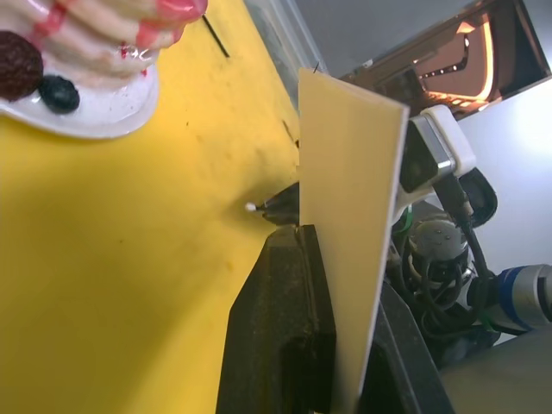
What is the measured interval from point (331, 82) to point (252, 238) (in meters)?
0.163

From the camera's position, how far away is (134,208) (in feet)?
0.489

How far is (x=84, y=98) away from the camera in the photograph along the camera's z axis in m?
0.135

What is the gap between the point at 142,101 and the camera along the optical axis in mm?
166

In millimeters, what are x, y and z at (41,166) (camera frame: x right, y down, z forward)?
(-84, -13, 121)

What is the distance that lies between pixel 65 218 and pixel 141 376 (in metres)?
0.063

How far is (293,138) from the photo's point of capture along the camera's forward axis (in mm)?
398

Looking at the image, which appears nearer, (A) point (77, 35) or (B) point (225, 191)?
(A) point (77, 35)

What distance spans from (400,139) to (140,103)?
150 mm

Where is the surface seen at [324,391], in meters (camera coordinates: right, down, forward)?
(0.009, 0.034, 0.061)

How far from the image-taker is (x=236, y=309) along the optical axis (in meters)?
0.063

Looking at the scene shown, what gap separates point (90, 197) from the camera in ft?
0.433

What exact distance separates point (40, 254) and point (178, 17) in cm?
9.8

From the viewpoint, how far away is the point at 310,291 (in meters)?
0.064

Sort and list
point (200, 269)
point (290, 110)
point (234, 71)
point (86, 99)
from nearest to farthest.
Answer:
point (86, 99), point (200, 269), point (234, 71), point (290, 110)

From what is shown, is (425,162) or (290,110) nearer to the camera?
(425,162)

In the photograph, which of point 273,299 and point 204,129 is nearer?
point 273,299

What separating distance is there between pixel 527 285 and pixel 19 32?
37.1 centimetres

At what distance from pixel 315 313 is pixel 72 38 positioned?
0.401 feet

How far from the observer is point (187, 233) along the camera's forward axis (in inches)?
6.77

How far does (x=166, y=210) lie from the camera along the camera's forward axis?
6.51 inches

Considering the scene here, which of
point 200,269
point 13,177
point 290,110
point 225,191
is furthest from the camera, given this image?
point 290,110

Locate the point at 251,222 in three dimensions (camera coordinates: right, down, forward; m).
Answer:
(-0.017, 0.012, 0.234)
